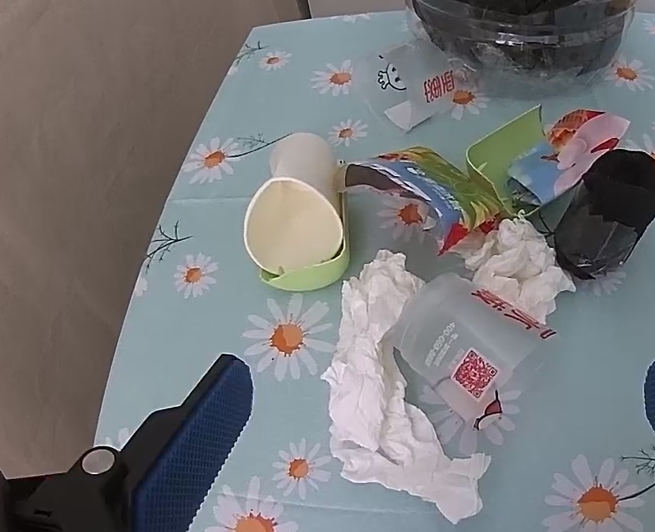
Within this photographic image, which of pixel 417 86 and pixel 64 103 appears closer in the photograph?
pixel 417 86

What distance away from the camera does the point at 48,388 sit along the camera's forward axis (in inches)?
20.23

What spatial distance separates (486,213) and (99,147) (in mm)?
551

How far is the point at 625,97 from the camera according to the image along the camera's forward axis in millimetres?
388

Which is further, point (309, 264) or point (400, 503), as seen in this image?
point (309, 264)

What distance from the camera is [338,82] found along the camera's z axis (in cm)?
48.6

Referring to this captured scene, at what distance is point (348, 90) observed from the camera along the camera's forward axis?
0.473m

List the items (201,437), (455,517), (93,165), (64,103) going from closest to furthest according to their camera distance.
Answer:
(201,437) → (455,517) → (64,103) → (93,165)

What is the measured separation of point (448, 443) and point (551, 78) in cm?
31.6

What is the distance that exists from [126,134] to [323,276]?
499 mm

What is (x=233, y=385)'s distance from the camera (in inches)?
4.19

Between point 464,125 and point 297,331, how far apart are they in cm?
23.1

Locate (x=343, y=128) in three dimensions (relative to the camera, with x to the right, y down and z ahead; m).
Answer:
(0.013, -0.126, 0.442)

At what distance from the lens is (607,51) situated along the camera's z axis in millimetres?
355

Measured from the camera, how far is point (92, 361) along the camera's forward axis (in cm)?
60.2

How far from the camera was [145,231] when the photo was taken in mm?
736

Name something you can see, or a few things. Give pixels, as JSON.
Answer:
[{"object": "clear plastic cup", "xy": [472, 354]}]

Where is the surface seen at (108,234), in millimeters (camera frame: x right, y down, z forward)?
(-316, -37, 648)
